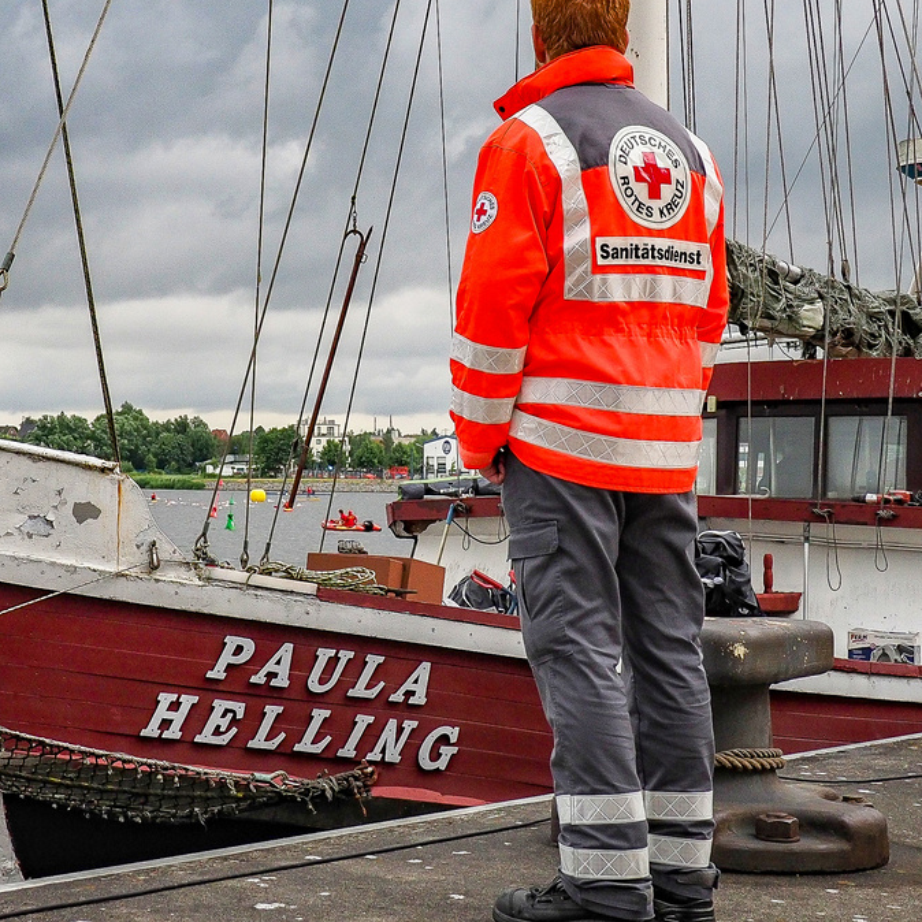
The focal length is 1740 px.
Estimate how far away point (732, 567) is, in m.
5.766
